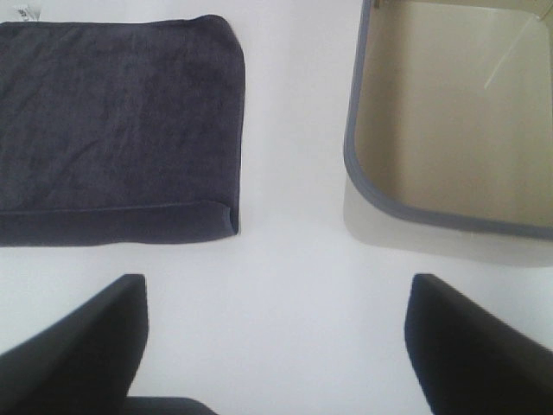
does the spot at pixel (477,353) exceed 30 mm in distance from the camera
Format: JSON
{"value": true}
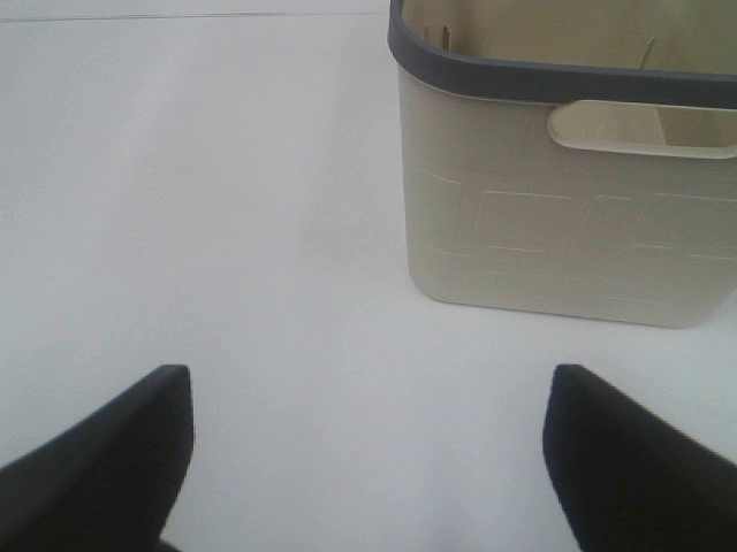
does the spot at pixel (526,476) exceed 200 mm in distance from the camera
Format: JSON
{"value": true}
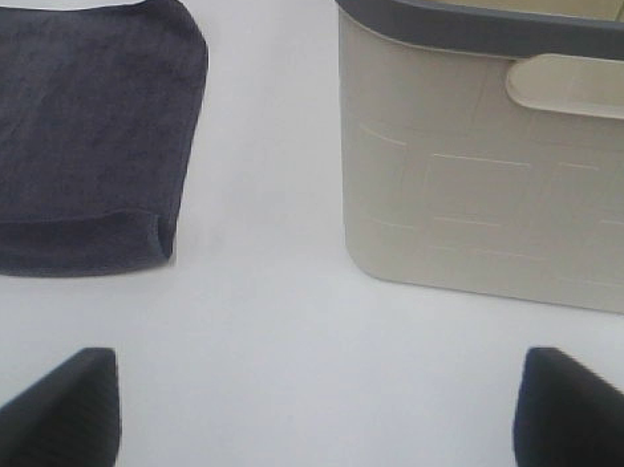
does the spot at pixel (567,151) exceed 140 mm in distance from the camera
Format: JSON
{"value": true}
